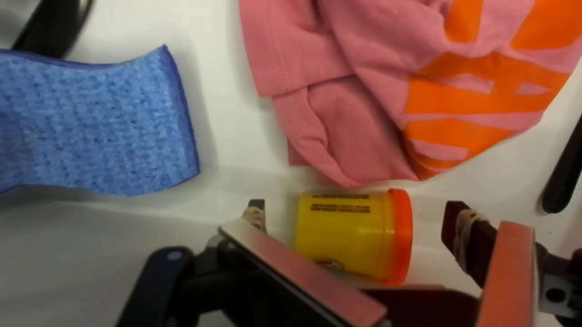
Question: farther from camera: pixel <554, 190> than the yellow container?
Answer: Yes.

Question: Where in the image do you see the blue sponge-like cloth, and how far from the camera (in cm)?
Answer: <99, 122>, 15.5 cm

